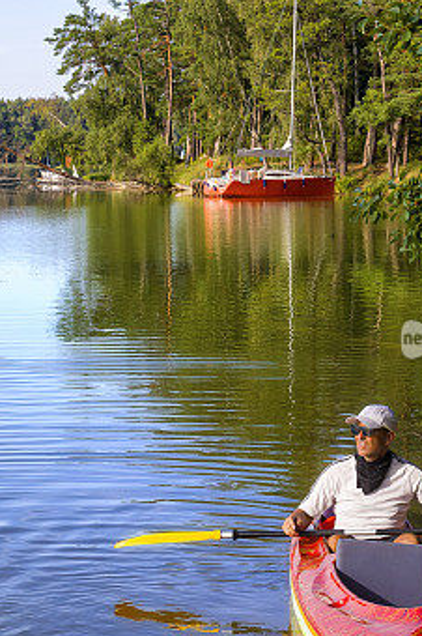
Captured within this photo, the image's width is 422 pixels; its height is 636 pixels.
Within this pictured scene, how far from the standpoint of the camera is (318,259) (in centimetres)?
3732

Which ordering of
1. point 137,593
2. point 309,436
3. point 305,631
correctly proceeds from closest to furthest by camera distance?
1. point 305,631
2. point 137,593
3. point 309,436

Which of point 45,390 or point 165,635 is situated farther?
point 45,390

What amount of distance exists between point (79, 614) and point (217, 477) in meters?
4.19

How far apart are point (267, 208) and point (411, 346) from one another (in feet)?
144

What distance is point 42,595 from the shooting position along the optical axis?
9662 millimetres

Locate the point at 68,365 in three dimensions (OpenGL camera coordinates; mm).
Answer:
(-2605, -872, -19689)

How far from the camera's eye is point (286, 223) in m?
53.1

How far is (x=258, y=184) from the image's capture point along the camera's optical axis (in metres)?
69.0

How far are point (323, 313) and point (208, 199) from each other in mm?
51479

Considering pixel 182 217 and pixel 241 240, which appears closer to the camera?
pixel 241 240

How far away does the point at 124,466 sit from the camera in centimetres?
1364

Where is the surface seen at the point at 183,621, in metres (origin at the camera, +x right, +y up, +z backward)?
(-0.23, -2.63, -9.33)

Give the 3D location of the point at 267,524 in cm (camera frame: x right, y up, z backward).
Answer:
(62, -223, -1168)

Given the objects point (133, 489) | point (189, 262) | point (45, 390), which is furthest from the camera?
point (189, 262)

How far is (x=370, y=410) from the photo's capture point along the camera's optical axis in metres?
8.46

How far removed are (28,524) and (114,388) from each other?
6.57 metres

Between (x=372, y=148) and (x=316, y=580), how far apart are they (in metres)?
63.4

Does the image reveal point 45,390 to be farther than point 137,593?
Yes

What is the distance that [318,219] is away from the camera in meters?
55.0

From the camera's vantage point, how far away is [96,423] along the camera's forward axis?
15656 mm

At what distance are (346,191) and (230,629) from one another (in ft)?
13.1

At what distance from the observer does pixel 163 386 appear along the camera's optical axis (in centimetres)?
1818
